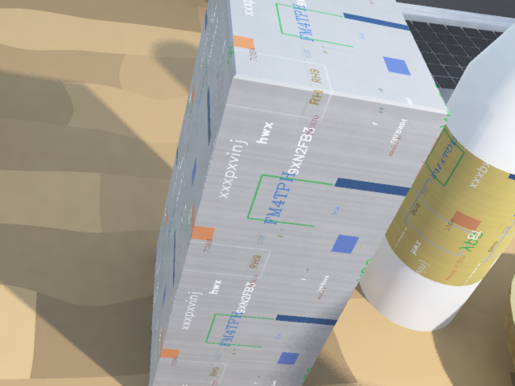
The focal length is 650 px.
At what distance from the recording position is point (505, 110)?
0.876 ft

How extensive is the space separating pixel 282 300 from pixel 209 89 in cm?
8.2

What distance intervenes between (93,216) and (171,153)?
0.250 feet

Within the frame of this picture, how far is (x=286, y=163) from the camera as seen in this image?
19.4 cm

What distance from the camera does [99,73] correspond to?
1.499 feet

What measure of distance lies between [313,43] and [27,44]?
1.073 feet

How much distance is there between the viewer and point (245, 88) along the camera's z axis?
0.571 ft

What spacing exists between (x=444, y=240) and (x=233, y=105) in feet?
0.563

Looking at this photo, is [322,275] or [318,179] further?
[322,275]

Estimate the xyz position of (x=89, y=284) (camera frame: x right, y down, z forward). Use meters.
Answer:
(-0.084, 0.046, 0.325)

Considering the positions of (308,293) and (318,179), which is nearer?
(318,179)

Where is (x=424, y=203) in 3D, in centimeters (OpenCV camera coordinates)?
(8.0, 0.5, 31.2)

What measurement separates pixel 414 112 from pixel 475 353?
216 mm

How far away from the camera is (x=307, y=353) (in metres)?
0.265

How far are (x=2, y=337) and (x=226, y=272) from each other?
0.422 ft

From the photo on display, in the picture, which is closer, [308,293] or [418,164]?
[418,164]

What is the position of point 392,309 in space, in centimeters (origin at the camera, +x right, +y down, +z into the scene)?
(7.3, 6.3, 35.1)

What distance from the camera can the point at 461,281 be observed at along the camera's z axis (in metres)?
0.328

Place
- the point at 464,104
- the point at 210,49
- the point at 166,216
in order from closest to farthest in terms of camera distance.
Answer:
1. the point at 210,49
2. the point at 464,104
3. the point at 166,216

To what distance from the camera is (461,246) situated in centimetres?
31.1

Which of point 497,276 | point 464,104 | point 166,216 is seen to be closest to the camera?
point 464,104

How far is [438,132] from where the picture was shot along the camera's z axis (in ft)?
0.622

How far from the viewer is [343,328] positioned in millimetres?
344
